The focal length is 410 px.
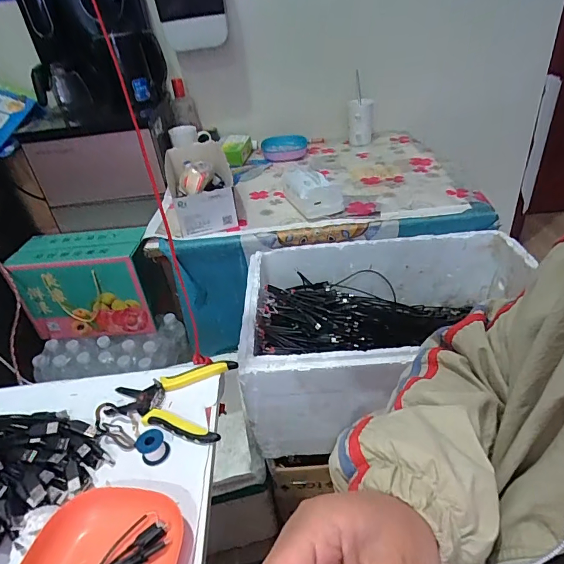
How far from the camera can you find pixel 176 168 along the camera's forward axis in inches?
37.24

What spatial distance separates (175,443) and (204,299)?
18.70 inches

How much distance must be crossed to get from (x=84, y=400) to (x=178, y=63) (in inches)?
37.05

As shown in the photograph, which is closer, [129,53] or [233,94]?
[129,53]

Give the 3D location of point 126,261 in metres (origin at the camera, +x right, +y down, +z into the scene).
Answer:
(-0.361, -0.048, 0.948)

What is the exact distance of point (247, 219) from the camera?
2.913ft

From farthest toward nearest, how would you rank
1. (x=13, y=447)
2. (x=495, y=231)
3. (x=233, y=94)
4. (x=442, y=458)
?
(x=233, y=94)
(x=495, y=231)
(x=13, y=447)
(x=442, y=458)

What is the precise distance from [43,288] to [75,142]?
359mm

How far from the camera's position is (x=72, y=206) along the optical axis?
3.403ft

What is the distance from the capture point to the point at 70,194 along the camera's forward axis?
101.9 centimetres

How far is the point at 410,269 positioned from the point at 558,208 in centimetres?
127.6

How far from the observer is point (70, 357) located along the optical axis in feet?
3.39

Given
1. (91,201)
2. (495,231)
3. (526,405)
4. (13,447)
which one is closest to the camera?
(526,405)

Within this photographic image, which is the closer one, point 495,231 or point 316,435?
point 316,435

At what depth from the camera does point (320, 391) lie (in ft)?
2.00

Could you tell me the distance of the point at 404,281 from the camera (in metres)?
0.88

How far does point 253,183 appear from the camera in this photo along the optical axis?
104.9cm

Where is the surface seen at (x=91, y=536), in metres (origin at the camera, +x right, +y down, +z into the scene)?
(-0.179, 0.239, 0.384)

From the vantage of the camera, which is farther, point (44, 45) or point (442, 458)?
point (44, 45)

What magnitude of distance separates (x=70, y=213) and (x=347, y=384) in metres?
0.86

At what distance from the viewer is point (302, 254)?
0.84 meters

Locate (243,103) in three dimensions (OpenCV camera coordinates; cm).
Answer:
(-11.2, -51.9, 118.8)

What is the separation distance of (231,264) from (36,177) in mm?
551
